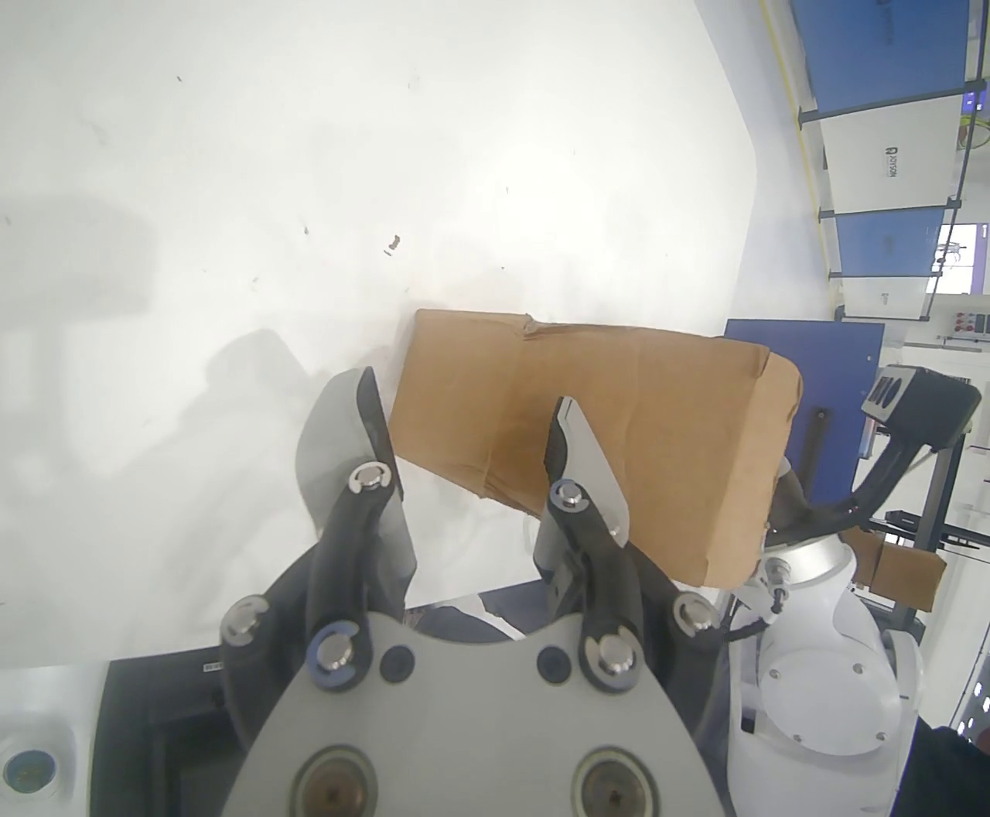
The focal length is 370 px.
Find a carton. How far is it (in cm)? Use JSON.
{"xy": [658, 432], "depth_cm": 12.7}
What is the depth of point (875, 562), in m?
0.542
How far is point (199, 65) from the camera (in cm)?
12.6
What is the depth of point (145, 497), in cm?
13.9
